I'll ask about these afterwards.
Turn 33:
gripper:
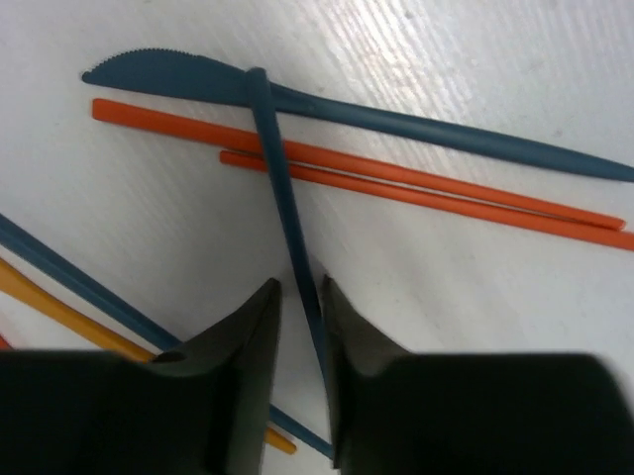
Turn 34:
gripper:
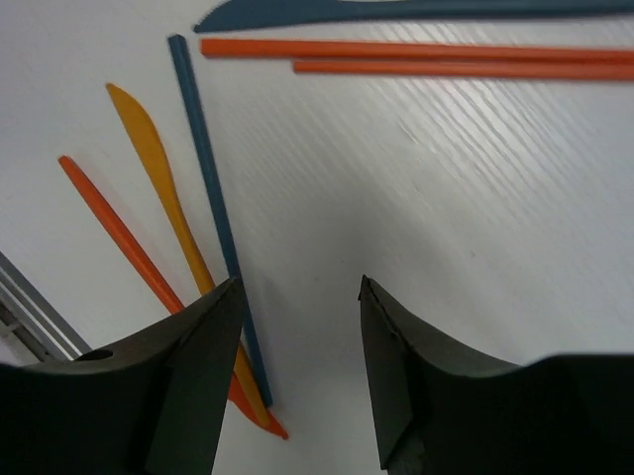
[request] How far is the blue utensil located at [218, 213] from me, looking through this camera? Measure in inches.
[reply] 7.4
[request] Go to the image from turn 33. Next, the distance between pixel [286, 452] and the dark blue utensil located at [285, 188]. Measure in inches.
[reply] 4.9
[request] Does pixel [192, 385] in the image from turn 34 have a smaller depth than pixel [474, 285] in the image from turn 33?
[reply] Yes.
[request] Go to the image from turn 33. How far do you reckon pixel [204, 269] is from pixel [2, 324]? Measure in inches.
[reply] 3.4
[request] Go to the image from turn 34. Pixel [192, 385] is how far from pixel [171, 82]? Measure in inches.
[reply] 5.7
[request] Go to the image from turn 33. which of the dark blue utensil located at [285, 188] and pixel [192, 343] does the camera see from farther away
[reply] dark blue utensil located at [285, 188]
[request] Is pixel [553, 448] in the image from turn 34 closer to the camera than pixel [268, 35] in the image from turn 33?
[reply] Yes.
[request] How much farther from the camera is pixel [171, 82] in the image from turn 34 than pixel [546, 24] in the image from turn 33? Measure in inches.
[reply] 2.3
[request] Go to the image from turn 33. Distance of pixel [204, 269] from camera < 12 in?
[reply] Yes.
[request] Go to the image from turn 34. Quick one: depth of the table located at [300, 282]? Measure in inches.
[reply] 7.5
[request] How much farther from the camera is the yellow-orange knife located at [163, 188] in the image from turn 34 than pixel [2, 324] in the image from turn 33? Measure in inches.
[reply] 1.4
